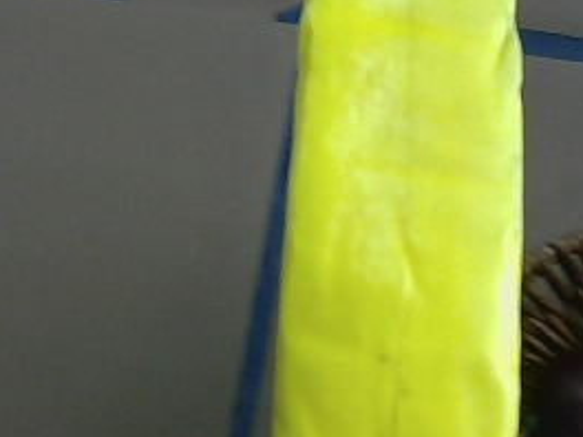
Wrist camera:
Seen from the camera, the surface at (405, 354) lies at a depth of 12.2 centimetres.
Seen from the camera, the surface at (188, 400) lies at a depth of 45.5 centimetres.
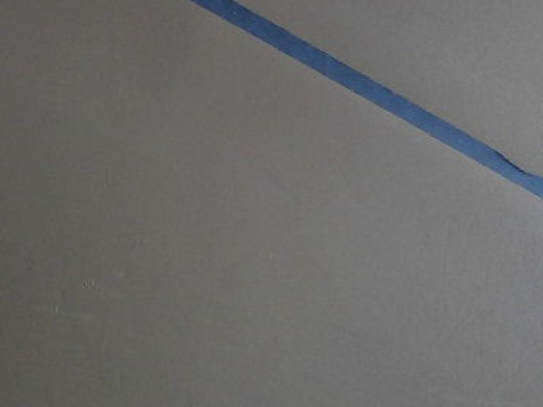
Seen from the camera, the surface at (217, 291) lies at a depth of 32.2 centimetres.
Seen from the camera, the surface at (228, 197) lies at a depth of 31.8 centimetres.
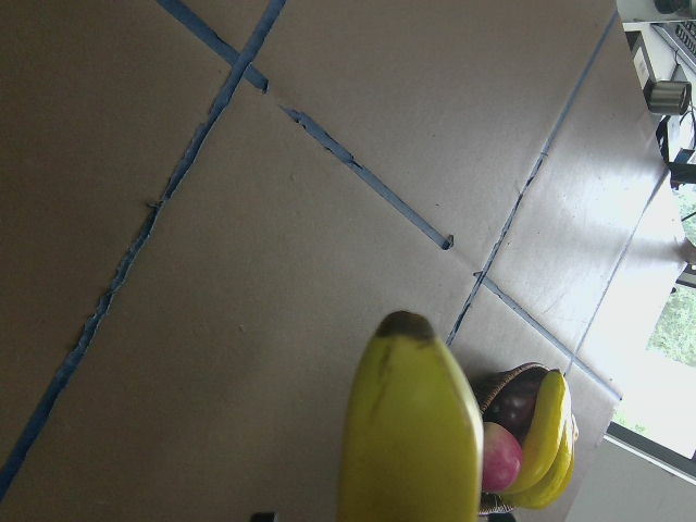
Seen from the camera, the surface at (495, 62) lies at a depth of 51.7 centimetres.
Seen from the camera, the surface at (200, 247) lies at a depth of 35.6 centimetres.
